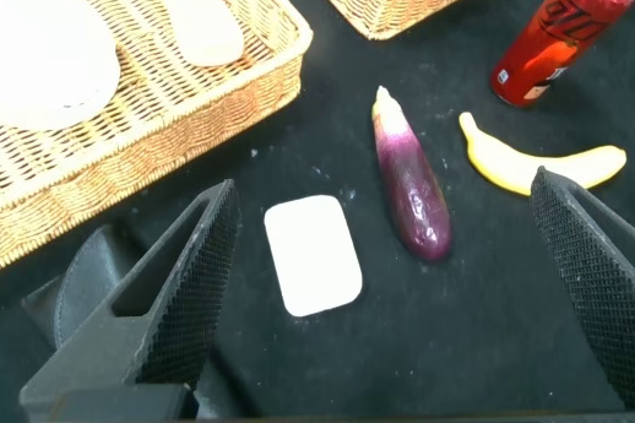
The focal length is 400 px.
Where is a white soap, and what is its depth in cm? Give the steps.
Position in the image: (315, 259)
Edges: (300, 199), (328, 309)
Size in pixels = sqrt((328 - 300)^2 + (309 - 199)^2) = 114 px
Physical size ≈ 8.6 cm
Distance from the camera = focal length * physical size / size in pixels = 400 * 8.6 / 114 = 30.2 cm
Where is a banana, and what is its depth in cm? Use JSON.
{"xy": [503, 164], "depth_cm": 36.5}
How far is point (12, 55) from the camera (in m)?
0.270
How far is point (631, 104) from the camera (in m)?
0.475
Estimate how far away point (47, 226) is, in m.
0.261
